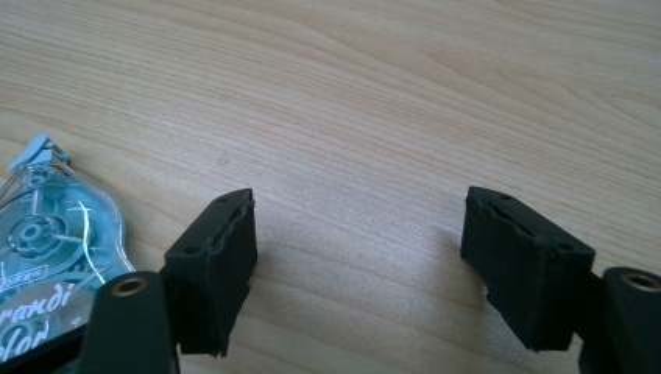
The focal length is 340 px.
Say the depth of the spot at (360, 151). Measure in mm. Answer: Roughly 127 millimeters.
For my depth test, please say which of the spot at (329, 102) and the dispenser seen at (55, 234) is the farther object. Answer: The spot at (329, 102).
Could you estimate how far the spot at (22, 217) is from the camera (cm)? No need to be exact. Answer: Roughly 10 centimeters.
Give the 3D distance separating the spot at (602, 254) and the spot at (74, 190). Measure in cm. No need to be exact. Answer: Roughly 17 centimeters.
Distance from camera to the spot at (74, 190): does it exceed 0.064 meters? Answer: Yep.
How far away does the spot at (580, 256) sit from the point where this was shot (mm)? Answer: Roughly 60 millimeters.
